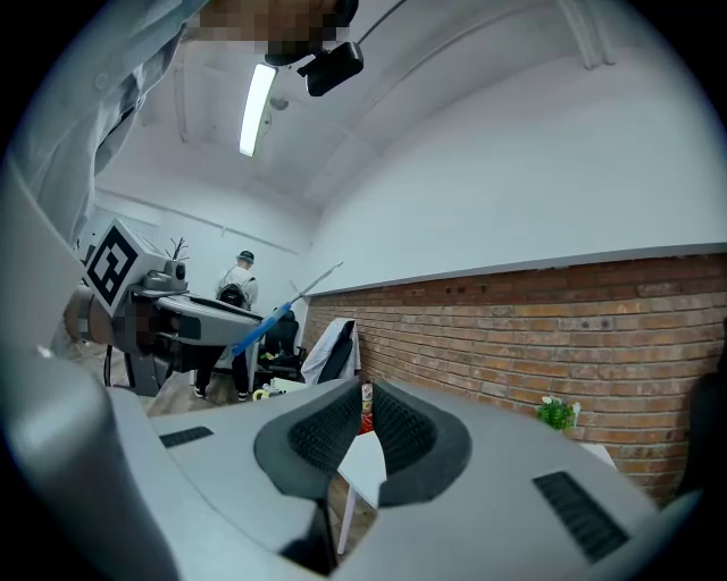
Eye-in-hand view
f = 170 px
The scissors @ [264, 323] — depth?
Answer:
Somewhere near 16.6 cm.
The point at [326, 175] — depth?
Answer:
Somewhere near 254.6 cm.
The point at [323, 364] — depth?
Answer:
Somewhere near 134.0 cm.
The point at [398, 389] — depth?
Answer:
Somewhere near 8.9 cm.
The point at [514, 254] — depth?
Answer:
Somewhere near 58.2 cm.
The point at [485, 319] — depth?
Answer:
Somewhere near 74.7 cm.
